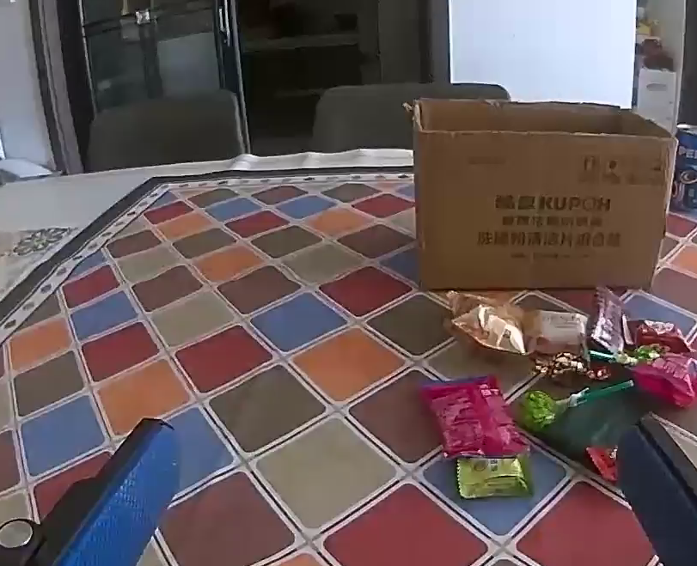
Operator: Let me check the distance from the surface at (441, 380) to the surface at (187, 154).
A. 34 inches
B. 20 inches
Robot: A.
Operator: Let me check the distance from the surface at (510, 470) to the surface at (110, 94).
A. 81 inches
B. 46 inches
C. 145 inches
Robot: A.
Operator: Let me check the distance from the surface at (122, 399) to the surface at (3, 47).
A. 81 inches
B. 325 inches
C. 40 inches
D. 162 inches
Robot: A.
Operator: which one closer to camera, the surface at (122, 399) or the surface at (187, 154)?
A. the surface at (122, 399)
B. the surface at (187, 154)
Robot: A.
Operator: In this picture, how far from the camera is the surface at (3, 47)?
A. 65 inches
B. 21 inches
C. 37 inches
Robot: A.
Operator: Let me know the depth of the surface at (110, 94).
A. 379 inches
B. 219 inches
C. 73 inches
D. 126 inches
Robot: C.
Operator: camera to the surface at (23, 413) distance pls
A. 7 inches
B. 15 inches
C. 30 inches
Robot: B.
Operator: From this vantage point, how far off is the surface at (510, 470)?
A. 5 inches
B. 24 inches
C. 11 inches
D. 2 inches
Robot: C.
